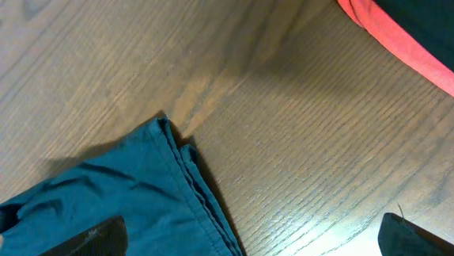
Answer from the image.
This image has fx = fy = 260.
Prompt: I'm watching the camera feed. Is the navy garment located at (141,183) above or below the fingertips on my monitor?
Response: above

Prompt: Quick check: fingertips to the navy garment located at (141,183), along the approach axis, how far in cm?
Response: 14.4 cm

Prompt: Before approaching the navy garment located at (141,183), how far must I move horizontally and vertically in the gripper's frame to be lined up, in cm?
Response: left: 11.1 cm / down: 7.4 cm

